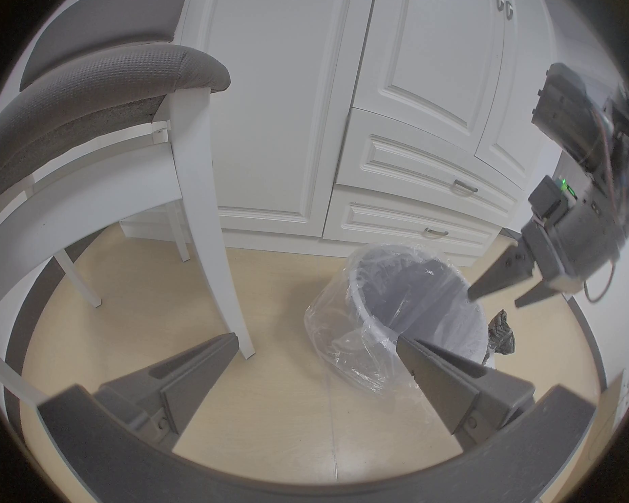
How much more distant than the spot at pixel (188, 186) is the spot at pixel (322, 250) (cm)?
About 49 centimetres
How far does the camera sit from the spot at pixel (190, 223) (cm)?
About 11 centimetres
Which would the camera see as farther away: the spot at pixel (356, 191) or the spot at pixel (267, 356)?
The spot at pixel (356, 191)
i need the depth for the spot at pixel (269, 225)
Measure in cm.
About 51 centimetres
Guess how far the spot at pixel (312, 134) is from the lens. Measure in cm.
About 35 centimetres
